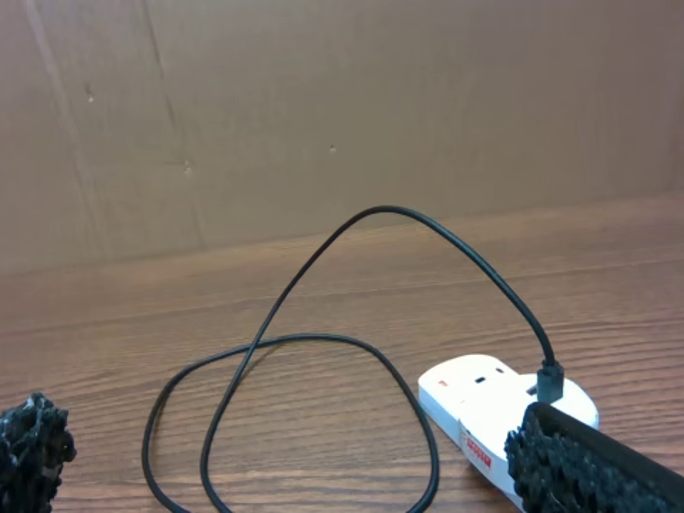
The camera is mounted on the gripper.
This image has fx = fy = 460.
[request] From where the camera is, is the surface at column 556, row 339 the more distant one compared to the surface at column 111, row 130?
[reply] no
[request] Quick one: depth of the surface at column 446, row 153?
[reply] about 60 centimetres
[request] Range to the surface at column 433, row 482?
[reply] about 28 centimetres
[request] please estimate depth for the surface at column 332, row 77
[reply] about 56 centimetres
